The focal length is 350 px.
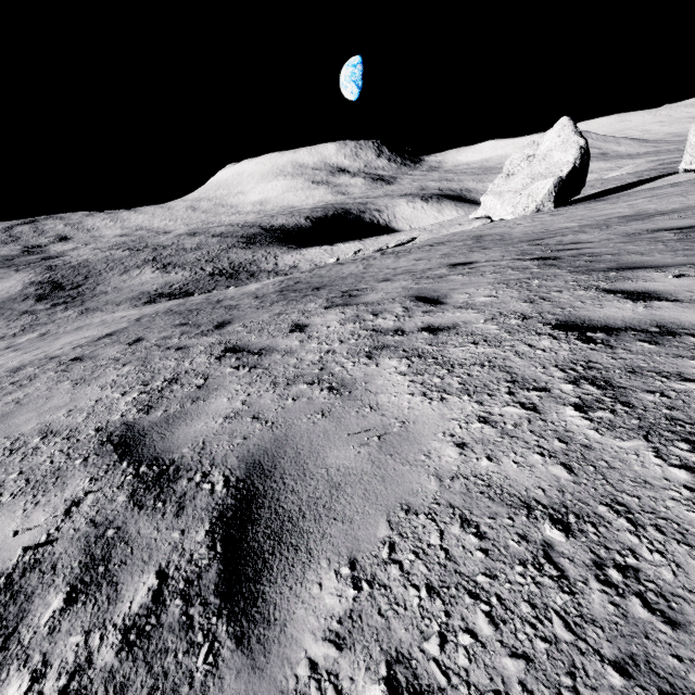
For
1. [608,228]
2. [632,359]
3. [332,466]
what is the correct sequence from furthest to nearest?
[608,228] > [632,359] > [332,466]

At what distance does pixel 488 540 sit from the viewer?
1405 mm

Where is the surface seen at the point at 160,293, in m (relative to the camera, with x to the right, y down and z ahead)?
(-26.09, -7.49, 48.41)

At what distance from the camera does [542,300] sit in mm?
3895

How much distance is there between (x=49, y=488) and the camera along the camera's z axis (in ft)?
7.95

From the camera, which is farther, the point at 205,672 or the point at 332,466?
the point at 332,466

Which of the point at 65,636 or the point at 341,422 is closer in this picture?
the point at 65,636

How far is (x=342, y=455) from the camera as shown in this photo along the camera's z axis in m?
2.12

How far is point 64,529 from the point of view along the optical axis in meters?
1.99

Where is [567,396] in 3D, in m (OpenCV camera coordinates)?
(1.38, 0.31, 2.18)

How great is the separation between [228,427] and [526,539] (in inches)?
84.5

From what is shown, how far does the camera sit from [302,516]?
1.72 metres

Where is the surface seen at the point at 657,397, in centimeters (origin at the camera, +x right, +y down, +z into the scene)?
(180, 29, 202)

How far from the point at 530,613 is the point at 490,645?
178mm

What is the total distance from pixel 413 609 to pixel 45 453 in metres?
3.27

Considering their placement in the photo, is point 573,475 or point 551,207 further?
point 551,207

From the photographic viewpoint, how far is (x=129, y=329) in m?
9.33

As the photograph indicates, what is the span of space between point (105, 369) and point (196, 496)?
442 cm

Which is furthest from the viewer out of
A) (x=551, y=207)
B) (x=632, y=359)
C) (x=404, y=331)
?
(x=551, y=207)

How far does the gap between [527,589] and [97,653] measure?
160 centimetres

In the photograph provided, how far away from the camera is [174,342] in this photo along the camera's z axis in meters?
6.30

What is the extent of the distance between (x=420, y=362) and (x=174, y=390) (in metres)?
2.66

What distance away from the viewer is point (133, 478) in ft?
7.63
